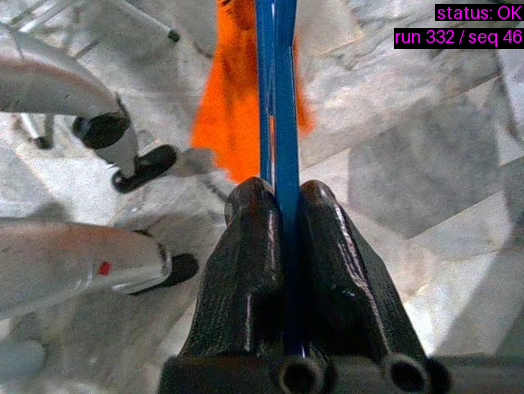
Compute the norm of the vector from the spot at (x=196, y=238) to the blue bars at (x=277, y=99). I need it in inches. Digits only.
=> 30.9
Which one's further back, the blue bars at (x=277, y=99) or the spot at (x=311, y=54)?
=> spot at (x=311, y=54)
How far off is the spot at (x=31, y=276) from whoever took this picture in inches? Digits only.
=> 10.6
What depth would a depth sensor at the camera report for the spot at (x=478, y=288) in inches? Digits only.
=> 33.8
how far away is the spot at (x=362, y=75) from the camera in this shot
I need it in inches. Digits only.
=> 38.0
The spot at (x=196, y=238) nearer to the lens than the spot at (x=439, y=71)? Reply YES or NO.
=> YES
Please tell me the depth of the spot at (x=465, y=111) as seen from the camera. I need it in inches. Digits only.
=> 37.3
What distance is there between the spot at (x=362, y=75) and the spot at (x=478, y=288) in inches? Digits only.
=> 25.7
